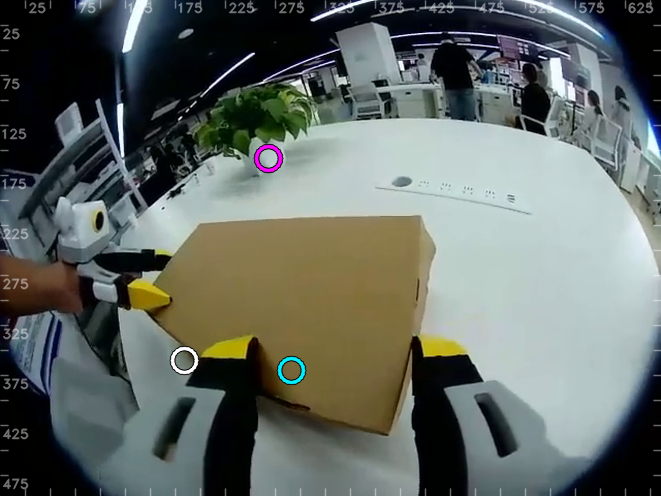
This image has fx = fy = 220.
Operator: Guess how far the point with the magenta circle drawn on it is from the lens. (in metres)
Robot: 0.634 m
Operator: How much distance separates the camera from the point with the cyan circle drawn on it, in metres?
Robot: 0.099 m
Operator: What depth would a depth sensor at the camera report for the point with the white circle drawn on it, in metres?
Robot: 0.220 m
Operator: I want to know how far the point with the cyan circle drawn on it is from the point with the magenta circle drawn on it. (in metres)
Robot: 0.658 m
